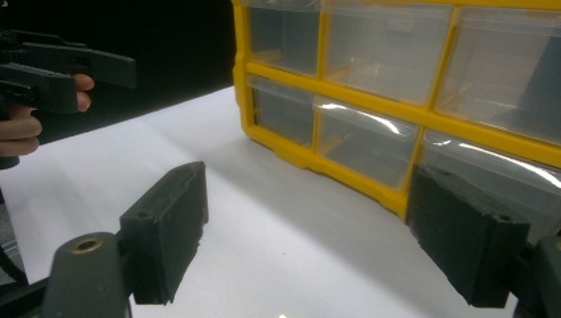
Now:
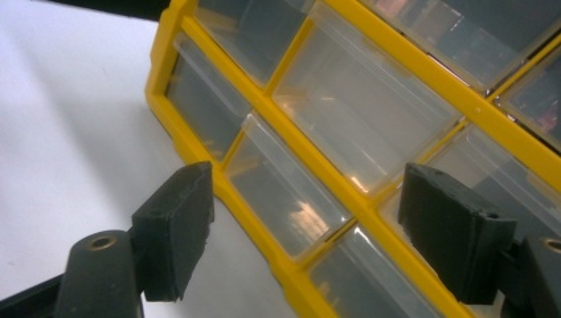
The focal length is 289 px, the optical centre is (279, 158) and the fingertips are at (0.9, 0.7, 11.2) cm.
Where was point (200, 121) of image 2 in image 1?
[286, 127]
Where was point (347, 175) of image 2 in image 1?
[401, 100]
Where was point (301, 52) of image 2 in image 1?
[329, 38]
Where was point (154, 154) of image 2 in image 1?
[265, 164]
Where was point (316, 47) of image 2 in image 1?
[337, 28]
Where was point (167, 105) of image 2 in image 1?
[260, 129]
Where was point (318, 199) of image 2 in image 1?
[391, 129]
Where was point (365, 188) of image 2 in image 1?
[418, 101]
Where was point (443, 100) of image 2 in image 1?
[434, 2]
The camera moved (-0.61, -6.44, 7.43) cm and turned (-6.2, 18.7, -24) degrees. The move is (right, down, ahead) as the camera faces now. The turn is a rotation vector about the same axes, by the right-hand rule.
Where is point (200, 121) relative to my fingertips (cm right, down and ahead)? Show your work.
In image 1: (286, 127)
Lens distortion: small
Corrected for the turn = (286, 127) rotated by (6.2, -18.7, 24) degrees = (211, 79)
Parallax in y = 79 - 121 = -42 px
Pixels from centre = 79 - 158 = -79 px
Depth = (focal length · move down - pixels from centre · move ahead) / parallax = (289 · (-6.44) - (-79) · 7.43) / (-42) = (-1861.16 - (-586.97)) / (-42) = -1274.19 / (-42) = 30.3 cm
Right of the camera = (x - centre x) · depth / focal length = (200 - 279) · 30.3 / 289 = -8.3 cm
Down from the camera = (y - centre y) · depth / focal length = (121 - 158) · 30.3 / 289 = -3.9 cm
Offset = (right, down, depth) - fingertips = (-8.3, -3.9, 30.3) - (0.9, 0.7, 11.2) = (-9.2, -4.6, 19.1) cm
Would the fingertips close on that exact spot? no
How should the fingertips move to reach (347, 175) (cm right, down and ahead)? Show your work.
In image 1: (401, 100)
Lens distortion: small
Corrected for the turn = (401, 100) rotated by (6.2, -18.7, 24) degrees = (322, 107)
Parallax in y = 107 - 175 = -68 px
Pixels from centre = 107 - 158 = -51 px
Depth = (focal length · move down - pixels from centre · move ahead) / parallax = (289 · (-6.44) - (-51) · 7.43) / (-68) = (-1861.16 - (-378.93)) / (-68) = -1482.23 / (-68) = 21.8 cm
Right of the camera = (x - centre x) · depth / focal length = (347 - 279) · 21.8 / 289 = 5.1 cm
Down from the camera = (y - centre y) · depth / focal length = (175 - 158) · 21.8 / 289 = 1.3 cm
Offset = (right, down, depth) - fingertips = (5.1, 1.3, 21.8) - (0.9, 0.7, 11.2) = (4.2, 0.6, 10.6) cm
Would the fingertips close on that exact spot? no
